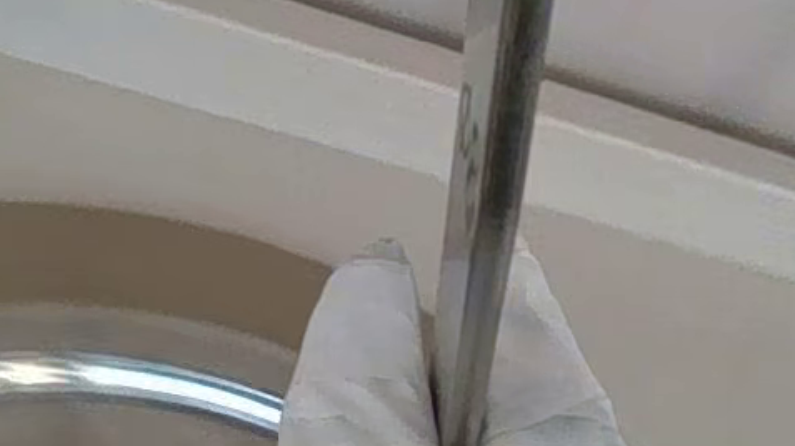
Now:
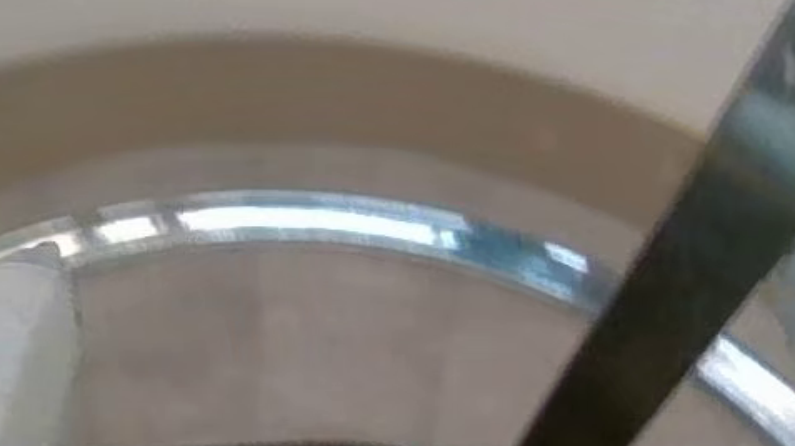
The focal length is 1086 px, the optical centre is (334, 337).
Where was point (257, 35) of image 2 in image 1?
[136, 209]
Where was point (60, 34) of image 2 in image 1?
out of view
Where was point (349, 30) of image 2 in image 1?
[216, 215]
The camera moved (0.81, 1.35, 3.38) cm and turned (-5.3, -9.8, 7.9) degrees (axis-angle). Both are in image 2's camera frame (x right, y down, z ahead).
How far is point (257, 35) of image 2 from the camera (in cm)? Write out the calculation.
Same point in image 1: (136, 209)
Lens distortion: small
Without the rotation = (136, 209) rotated by (5.3, 9.8, -7.9) degrees = (300, 125)
Disparity in y = 125 - 35 = 90 px
Pixels from centre = 125 - 337 = -212 px
Depth = (focal length × move down - pixels from centre × move ahead) / disparity = (1086 × 1.35 - (-212) × 3.38) / 90 = (1466.1 - (-716.56)) / 90 = 2182.66 / 90 = 24.3 cm
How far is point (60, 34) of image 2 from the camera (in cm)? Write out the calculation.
Same point in image 1: out of view, so can't triangulate
Depth by eye ≈ 23.8 cm
